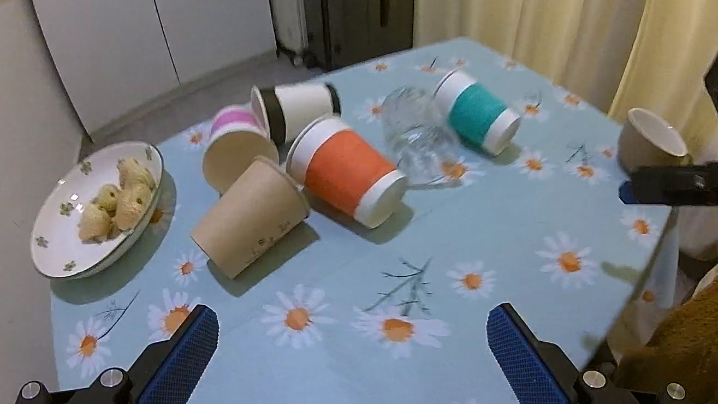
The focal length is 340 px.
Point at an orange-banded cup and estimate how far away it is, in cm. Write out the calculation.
Position in the image: (330, 158)
Endpoints: (324, 199), (370, 145)
Apparent size = sqrt((370 - 324)**2 + (199 - 145)**2) = 71 px
True size ~ 6.1 cm
Depth = focal length * true size / apparent size = 340 * 6.1 / 71 = 29.2 cm
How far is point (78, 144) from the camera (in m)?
1.063
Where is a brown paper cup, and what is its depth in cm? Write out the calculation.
Position in the image: (263, 205)
Endpoints: (210, 258), (291, 177)
Apparent size = sqrt((291 - 210)**2 + (258 - 177)**2) = 115 px
True size ~ 8.9 cm
Depth = focal length * true size / apparent size = 340 * 8.9 / 115 = 26.3 cm
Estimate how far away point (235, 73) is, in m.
1.496
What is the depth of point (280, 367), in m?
0.225
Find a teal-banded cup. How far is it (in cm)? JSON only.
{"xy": [479, 116], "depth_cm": 33.7}
